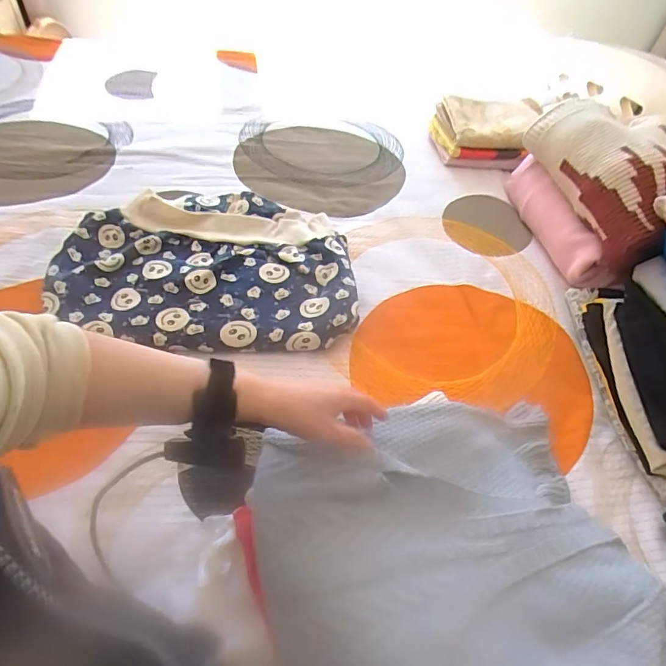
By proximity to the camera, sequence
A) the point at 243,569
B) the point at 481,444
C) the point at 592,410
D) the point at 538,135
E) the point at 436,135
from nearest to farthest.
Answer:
the point at 243,569
the point at 481,444
the point at 592,410
the point at 538,135
the point at 436,135

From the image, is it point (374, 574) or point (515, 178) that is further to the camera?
point (515, 178)

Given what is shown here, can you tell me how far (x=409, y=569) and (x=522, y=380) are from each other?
1.140ft

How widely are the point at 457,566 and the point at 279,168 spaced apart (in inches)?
30.45

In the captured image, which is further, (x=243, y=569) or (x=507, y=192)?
(x=507, y=192)

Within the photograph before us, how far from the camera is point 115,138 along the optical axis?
39.59 inches

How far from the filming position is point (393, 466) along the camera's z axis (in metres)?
0.494

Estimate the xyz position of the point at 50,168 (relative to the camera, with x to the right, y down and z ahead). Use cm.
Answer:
(-54.4, -31.6, 91.4)

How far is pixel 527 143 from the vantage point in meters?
0.895

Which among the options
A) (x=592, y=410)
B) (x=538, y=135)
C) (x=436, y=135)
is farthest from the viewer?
(x=436, y=135)

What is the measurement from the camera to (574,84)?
3.935 ft

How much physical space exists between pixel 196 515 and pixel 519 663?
34.9 centimetres

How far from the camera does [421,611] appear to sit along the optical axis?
41.9 centimetres

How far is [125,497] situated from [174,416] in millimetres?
213

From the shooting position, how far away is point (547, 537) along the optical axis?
47.1 cm

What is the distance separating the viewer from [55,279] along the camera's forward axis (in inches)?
26.66

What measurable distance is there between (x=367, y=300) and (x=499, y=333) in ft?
0.682

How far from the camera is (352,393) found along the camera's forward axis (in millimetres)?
457

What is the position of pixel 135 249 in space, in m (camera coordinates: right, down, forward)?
(-0.298, -0.125, 0.715)

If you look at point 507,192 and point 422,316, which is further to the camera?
point 507,192

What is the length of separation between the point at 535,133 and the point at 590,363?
0.447 m

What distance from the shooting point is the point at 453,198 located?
3.049 ft

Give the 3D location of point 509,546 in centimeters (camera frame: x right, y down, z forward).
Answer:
(17.3, 21.0, 46.6)
